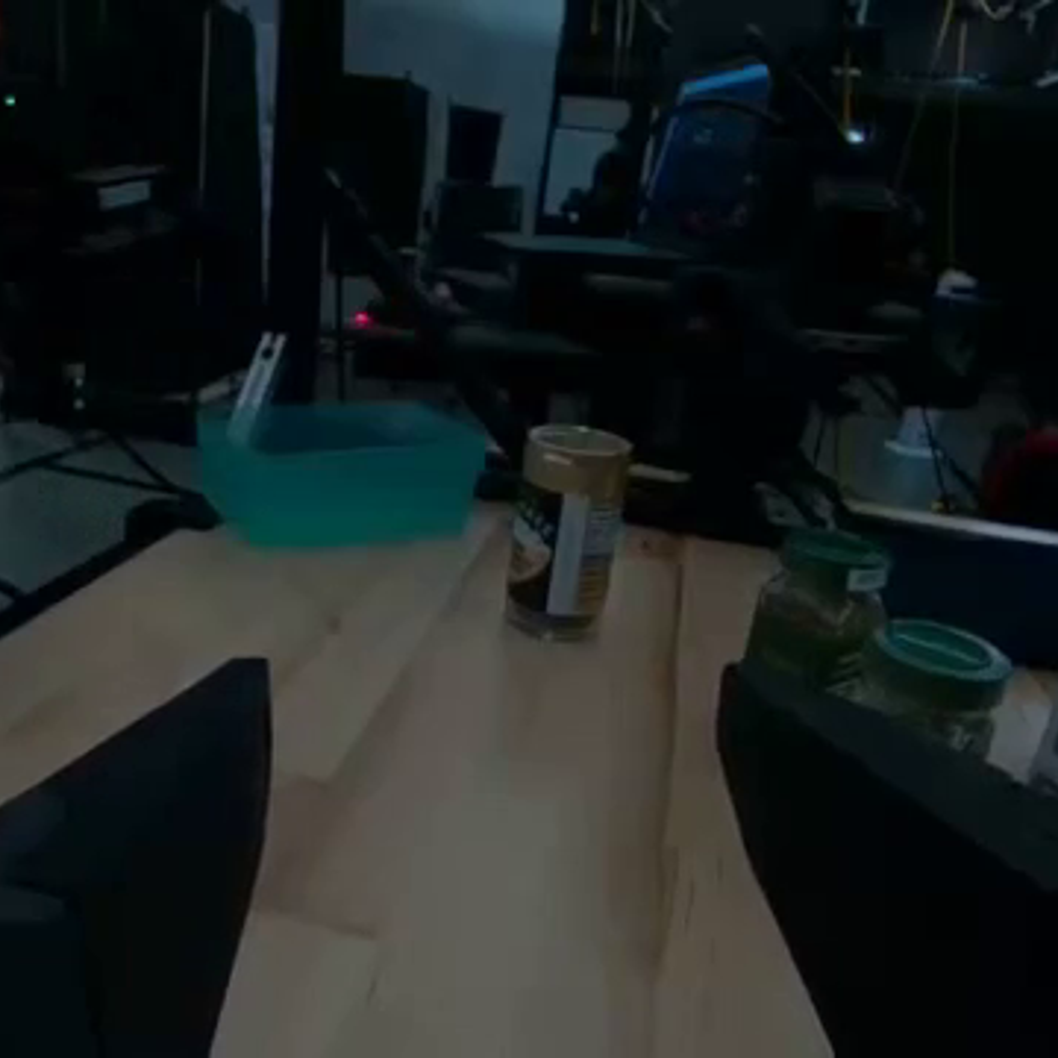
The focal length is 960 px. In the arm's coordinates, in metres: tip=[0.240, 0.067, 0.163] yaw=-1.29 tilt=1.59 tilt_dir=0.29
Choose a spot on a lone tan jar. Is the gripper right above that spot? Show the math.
Lone tan jar: pixel (571, 530)
Going straight down, the gripper lands: below the image
Error right in the image ≈ 0.077 m
Error up in the image ≈ 0.395 m
Image right, in the arm's axes = (cos(yaw), sin(yaw)) = (cos(-1.29), sin(-1.29)) = (0.277, -0.961)
Image up, in the arm's axes = (-sin(yaw), cos(yaw)) = (0.961, 0.277)
Move = error right · image right + error up · image up = 0.077 · (0.277, -0.961) + 0.395 · (0.961, 0.277) = (0.401, 0.035) m
New position = tip + move = (0.240, 0.067) + (0.401, 0.035) = (0.641, 0.102) m
Length of the move = √(0.401² + 0.035²) = 0.403 m
Lined up (within 0.02 m)? 0.403 ≥ 0.02, so no
